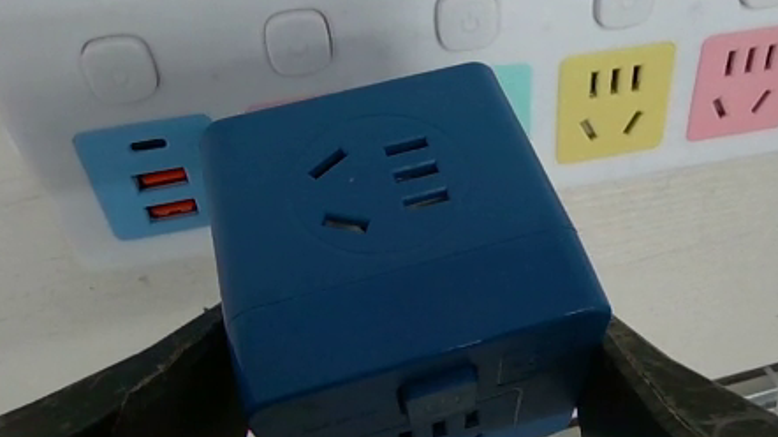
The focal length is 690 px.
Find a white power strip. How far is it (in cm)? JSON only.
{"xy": [609, 6], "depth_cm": 17.8}
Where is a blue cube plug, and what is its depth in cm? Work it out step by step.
Position in the image: (414, 303)
Opposite edges: (227, 323), (575, 236)
Span in the image = √((575 - 227)² + (323 - 236)²) = 359 px
Actual span ≈ 5.7 cm
Depth = focal length · actual span / span in the image = 690 · 5.7 / 359 = 11.0 cm
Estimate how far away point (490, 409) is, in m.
0.124
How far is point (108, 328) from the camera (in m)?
0.244
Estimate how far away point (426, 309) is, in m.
0.107
